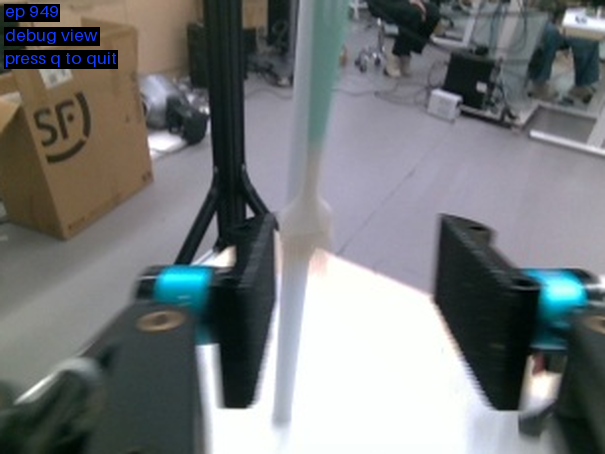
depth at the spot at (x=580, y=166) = 8.6 feet
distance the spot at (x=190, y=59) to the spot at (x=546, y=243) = 8.6 feet
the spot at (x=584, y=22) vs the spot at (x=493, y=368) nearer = the spot at (x=493, y=368)
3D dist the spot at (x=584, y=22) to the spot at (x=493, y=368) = 10.8 feet
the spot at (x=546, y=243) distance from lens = 6.3 feet
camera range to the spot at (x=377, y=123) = 9.8 feet
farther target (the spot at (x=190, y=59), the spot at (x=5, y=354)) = the spot at (x=190, y=59)
